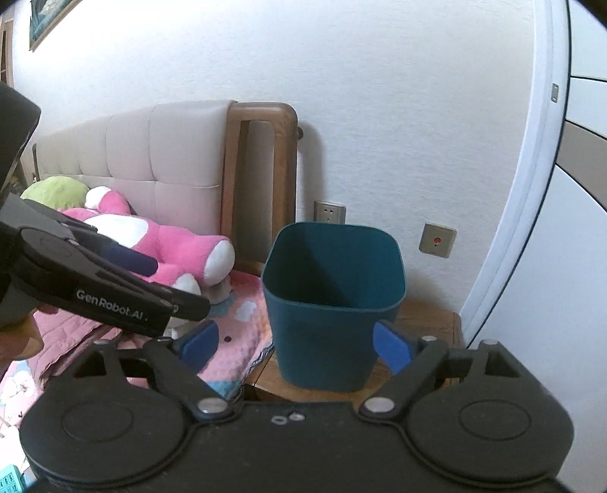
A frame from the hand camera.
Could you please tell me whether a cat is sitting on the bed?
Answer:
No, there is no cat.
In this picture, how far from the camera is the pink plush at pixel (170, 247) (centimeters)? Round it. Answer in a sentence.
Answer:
Seen from the camera, the pink plush at pixel (170, 247) lies at a depth of 64 centimetres.
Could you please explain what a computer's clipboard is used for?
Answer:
It temporarily holds copied or cut content so that it can be pasted elsewhere.
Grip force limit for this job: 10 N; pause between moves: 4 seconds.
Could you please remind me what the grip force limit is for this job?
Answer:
The grip force limit is 10 N.
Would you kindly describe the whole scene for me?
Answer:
This looks like a bedroom corner, with a padded, wood-framed headboard and a pink and white plush toy on a bed to the left. A dark teal bin stands on a wooden surface beside the bed, in front of a pale wall with two wall plates. Black gripper parts with blue pads are visible at the bottom and left of the view.
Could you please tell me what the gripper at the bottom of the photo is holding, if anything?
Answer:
Nothing; its jaws are open.
